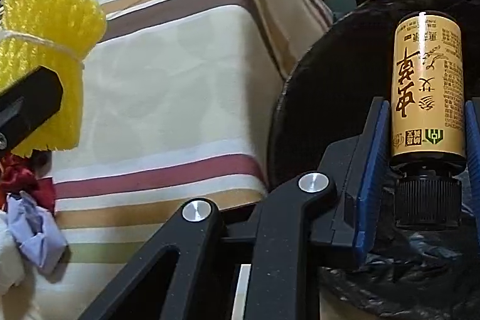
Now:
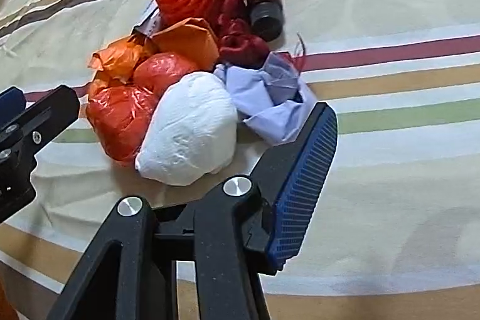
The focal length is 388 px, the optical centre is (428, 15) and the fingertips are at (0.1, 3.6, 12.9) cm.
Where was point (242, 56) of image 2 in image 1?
[14, 188]
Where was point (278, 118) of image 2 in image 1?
[34, 247]
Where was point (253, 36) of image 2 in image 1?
[22, 167]
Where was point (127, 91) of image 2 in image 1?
out of view
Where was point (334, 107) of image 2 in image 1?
[68, 238]
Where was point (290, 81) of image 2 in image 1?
[36, 217]
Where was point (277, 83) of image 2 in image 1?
[30, 217]
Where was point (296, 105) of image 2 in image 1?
[43, 237]
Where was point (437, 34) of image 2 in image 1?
[145, 163]
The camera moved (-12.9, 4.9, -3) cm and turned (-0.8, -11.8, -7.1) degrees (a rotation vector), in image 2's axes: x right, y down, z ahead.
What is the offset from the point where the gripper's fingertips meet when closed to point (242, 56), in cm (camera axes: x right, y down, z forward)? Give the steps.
Same point in image 1: (14, 188)
Lens distortion: too large to triangulate
Depth by eye ≈ 18.5 cm
Right of the camera ≈ -9.7 cm
Down from the camera ≈ 2.2 cm
From the fingertips = (right, down, depth) - fingertips = (-9.7, 2.2, 18.5) - (0.1, 3.6, 12.9) = (-9.8, -1.4, 5.6) cm
If I closed now, would that point be between the fingertips? no
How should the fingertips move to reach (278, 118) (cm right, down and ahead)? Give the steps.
Same point in image 1: (34, 247)
Lens distortion: too large to triangulate
Depth by eye ≈ 16.2 cm
Right of the camera ≈ -6.8 cm
Down from the camera ≈ 4.7 cm
From the fingertips = (right, down, depth) - fingertips = (-6.8, 4.7, 16.2) - (0.1, 3.6, 12.9) = (-6.9, 1.1, 3.3) cm
If I closed now, would that point be between the fingertips? no
